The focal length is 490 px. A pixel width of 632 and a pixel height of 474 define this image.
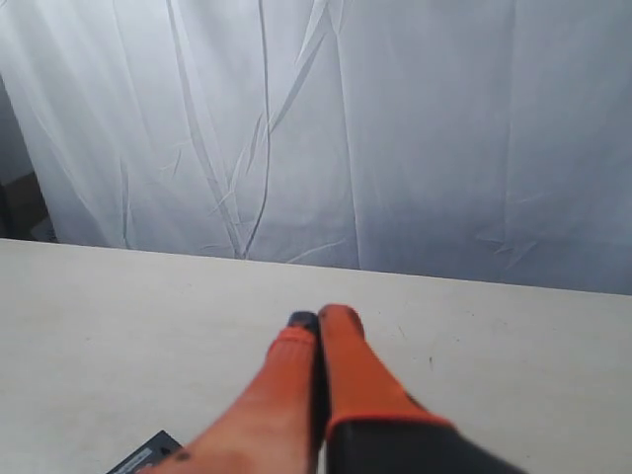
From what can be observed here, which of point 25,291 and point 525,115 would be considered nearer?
point 525,115

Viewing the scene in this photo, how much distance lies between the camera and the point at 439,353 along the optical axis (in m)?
0.593

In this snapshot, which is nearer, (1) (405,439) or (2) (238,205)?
(1) (405,439)

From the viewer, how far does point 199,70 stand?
2.767 feet

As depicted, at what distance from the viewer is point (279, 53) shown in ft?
2.562

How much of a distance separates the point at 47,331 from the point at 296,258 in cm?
44.3

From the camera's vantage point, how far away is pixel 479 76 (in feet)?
2.303

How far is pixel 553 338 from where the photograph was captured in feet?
1.963

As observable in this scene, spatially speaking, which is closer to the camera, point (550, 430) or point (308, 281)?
point (550, 430)

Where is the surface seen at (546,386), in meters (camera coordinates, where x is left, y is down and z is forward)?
(-0.251, 0.184, 0.532)

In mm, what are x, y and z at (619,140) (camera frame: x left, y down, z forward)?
(-421, -106, 678)

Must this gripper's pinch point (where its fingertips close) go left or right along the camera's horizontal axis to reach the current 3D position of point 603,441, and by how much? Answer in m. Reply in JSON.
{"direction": "right", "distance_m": 0.272}

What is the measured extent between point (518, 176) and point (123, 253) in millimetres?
694

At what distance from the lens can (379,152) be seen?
2.647 ft

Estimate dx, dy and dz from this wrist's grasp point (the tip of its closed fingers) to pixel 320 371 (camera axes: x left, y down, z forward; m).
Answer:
(0.000, -0.002, -0.019)

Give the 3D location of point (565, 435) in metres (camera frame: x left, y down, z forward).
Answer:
(-0.242, 0.211, 0.474)

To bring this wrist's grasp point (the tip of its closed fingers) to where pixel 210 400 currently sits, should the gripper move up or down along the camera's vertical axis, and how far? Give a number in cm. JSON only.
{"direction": "down", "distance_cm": 17.4}

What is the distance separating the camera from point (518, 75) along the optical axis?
2.245ft

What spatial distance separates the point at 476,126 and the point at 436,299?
0.873 feet

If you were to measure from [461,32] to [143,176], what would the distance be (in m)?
0.668

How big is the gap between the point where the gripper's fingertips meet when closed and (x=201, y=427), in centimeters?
46.1

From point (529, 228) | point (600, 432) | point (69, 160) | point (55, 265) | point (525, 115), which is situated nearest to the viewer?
point (600, 432)

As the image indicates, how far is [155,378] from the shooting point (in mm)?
596

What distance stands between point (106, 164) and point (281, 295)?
0.538 m

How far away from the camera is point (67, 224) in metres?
1.149

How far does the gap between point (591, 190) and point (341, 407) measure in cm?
76.2

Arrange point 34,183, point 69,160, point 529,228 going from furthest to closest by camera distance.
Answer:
point 34,183 > point 69,160 > point 529,228
